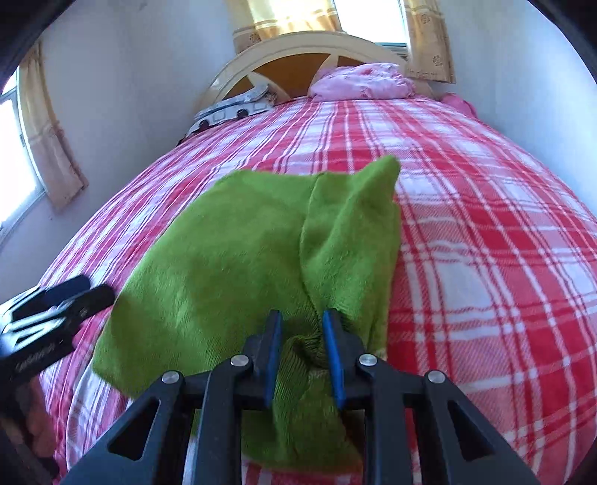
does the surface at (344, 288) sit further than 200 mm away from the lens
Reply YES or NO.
NO.
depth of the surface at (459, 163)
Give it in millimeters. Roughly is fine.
Approximately 278 mm.
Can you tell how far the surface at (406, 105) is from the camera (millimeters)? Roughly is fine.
Approximately 712 mm.
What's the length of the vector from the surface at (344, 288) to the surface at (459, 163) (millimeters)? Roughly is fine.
Approximately 321 mm.
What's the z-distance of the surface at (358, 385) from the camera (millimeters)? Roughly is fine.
Approximately 67 mm.
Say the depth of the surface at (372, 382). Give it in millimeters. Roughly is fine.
Approximately 64 mm.
